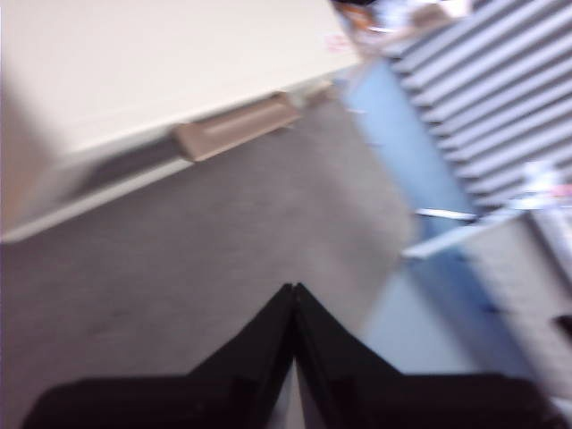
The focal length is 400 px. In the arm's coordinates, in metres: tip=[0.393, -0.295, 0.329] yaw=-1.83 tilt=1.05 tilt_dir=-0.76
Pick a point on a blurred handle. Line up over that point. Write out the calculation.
Blurred handle: pixel (234, 129)
Spot straight below the gripper: (54, 393)
Error right in the image ≈ 0.035 m
Error up in the image ≈ 0.167 m
Image right, in the arm's axes = (cos(yaw), sin(yaw)) = (cos(-1.83), sin(-1.83)) = (-0.256, -0.967)
Image up, in the arm's axes = (-sin(yaw), cos(yaw)) = (0.967, -0.256)
Move = error right · image right + error up · image up = 0.035 · (-0.256, -0.967) + 0.167 · (0.967, -0.256) = (0.153, -0.077) m
Target = tip + move = (0.393, -0.295) + (0.153, -0.077) = (0.546, -0.372) m
Length of the move = √(0.153² + (-0.077)²) = 0.171 m
Already lined up (within 0.02 m)? 0.171 ≥ 0.02, so no
